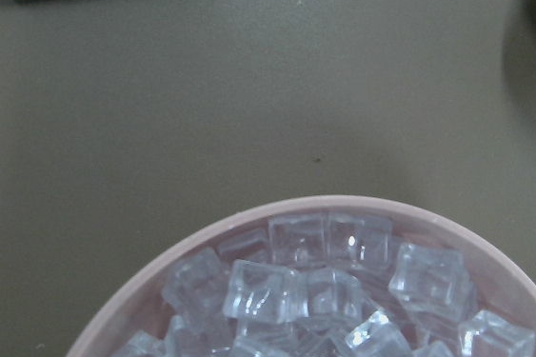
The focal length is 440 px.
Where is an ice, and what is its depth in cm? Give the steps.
Pixel: (497, 348)
Opposite edges: (461, 349), (533, 349)
Size in pixels = 533 - 461 = 72 px
True size ≈ 2.8 cm
Depth = focal length * true size / size in pixels = 440 * 2.8 / 72 = 17.1 cm
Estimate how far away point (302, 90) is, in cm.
25.0
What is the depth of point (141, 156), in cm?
23.6
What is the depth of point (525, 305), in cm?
18.3
